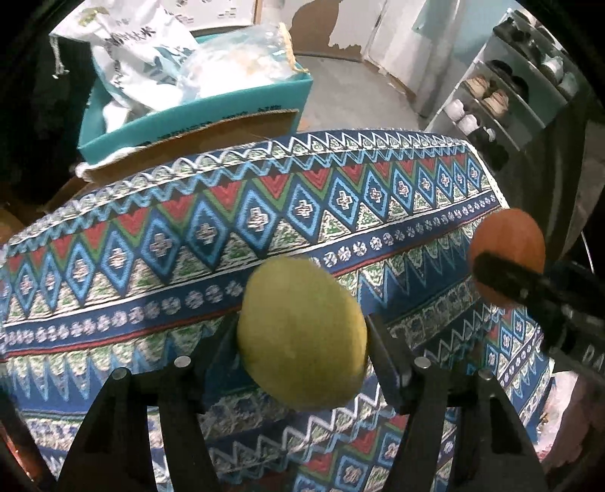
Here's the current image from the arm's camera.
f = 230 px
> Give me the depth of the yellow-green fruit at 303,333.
about 8.0 centimetres
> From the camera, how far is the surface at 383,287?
about 17.4 centimetres
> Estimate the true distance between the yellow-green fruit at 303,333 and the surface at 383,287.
about 11.4 centimetres
